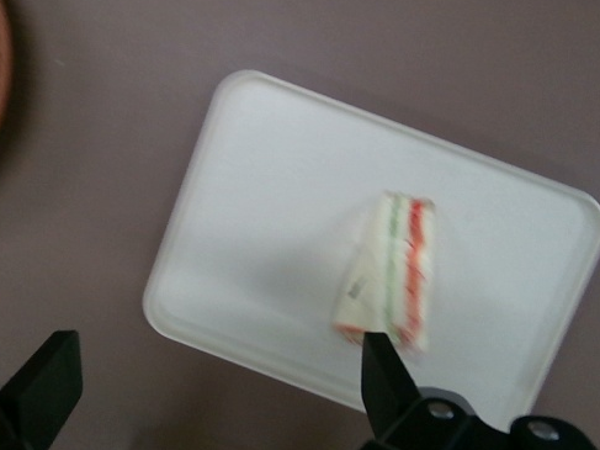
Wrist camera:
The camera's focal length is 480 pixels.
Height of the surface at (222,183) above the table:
0 mm
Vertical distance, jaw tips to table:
290 mm
